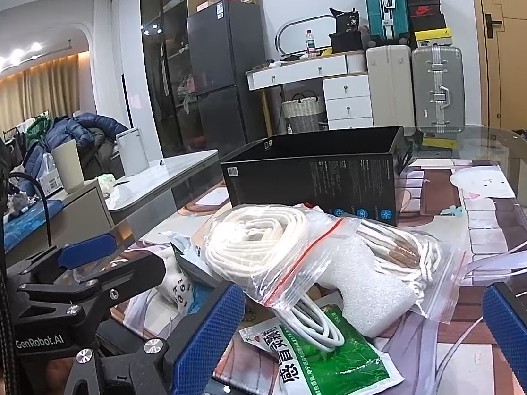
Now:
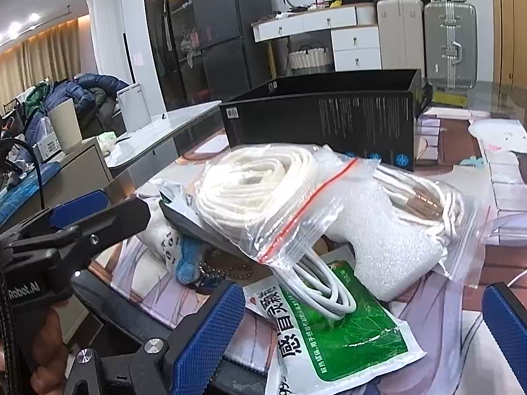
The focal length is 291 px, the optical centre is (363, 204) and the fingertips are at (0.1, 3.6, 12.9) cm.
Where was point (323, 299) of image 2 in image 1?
[317, 334]
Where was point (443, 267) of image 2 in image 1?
[420, 308]
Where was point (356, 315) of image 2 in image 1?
[344, 348]
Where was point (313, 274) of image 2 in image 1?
[308, 315]
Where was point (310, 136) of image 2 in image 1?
[303, 194]
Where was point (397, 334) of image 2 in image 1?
[380, 363]
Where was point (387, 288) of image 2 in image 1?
[370, 326]
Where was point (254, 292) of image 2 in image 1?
[258, 332]
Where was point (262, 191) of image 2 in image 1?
[264, 247]
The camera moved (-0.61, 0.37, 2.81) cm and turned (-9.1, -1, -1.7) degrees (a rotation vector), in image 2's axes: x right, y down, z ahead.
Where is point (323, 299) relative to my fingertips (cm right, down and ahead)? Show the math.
Match in image 1: (317, 334)
Lens distortion: too large to triangulate
Depth: about 10.9 cm
Right of the camera: about -1.6 cm
Down from the camera: about 3.7 cm
Offset = (right, down, depth) - fingertips = (-1.6, 3.7, 10.9) - (0.1, 3.6, 12.9) = (-1.7, 0.1, -2.0) cm
Between the fingers? yes
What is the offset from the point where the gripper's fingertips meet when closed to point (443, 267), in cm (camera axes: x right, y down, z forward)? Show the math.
Match in image 1: (420, 308)
Lens distortion: small
Without the rotation = (420, 308) rotated by (9.1, 1, 1.7) degrees = (420, 260)
Disparity in x = 420 - 443 = -23 px
Pixels from centre = 420 - 363 = 57 px
Depth = (focal length * move right - pixels from centre * move ahead) / disparity = (291 * (-0.61) - 57 * 2.81) / (-23) = (-177.51 - 160.17) / (-23) = -337.68 / (-23) = 14.7 cm
Right of the camera: about 4.2 cm
Down from the camera: about 3.3 cm
Offset = (right, down, depth) - fingertips = (4.2, 3.3, 14.7) - (0.1, 3.6, 12.9) = (4.1, -0.3, 1.8) cm
Between the fingers? no
